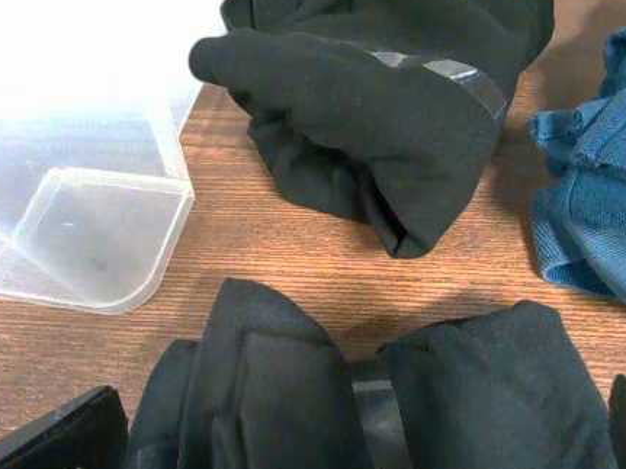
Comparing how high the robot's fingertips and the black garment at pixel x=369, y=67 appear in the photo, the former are lower.
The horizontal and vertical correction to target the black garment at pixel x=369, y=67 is 8 millimeters to the right and 56 millimeters up.
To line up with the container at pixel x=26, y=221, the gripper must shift left.
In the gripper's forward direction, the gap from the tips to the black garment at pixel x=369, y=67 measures 126 millimeters.
